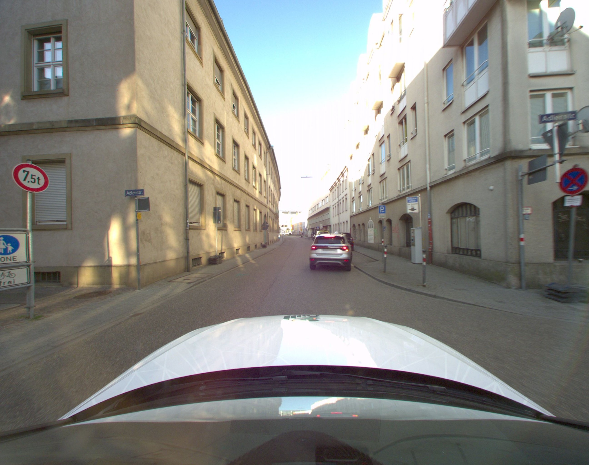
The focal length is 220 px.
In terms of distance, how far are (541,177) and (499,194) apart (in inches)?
40.6

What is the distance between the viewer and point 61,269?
696 cm

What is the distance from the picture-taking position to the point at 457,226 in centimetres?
826

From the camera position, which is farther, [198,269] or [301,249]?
[301,249]

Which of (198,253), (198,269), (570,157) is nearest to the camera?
(570,157)

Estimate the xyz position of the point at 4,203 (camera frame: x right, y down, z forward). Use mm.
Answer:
(-9625, -897, 7216)

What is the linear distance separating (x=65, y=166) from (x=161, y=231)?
349 cm

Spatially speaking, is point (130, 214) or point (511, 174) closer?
point (511, 174)

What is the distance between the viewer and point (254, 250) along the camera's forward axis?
63.6 ft

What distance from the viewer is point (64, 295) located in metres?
5.93

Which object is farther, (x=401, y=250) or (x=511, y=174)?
(x=401, y=250)

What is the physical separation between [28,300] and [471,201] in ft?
42.5

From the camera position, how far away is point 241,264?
36.6ft

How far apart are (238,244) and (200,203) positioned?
568 cm

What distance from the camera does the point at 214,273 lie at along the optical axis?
871 centimetres

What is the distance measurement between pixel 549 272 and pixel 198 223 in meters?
12.8

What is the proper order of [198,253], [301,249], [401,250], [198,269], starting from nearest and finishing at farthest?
[198,269] → [198,253] → [401,250] → [301,249]

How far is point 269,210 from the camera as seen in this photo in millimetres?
30351

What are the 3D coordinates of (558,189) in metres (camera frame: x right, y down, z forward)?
(6.01, -0.94, 5.10)

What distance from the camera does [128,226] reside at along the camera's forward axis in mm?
6808

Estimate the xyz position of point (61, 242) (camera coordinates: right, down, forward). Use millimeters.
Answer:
(-7554, 351, 7023)

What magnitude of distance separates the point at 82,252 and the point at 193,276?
3331 mm

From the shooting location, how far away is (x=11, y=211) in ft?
23.6
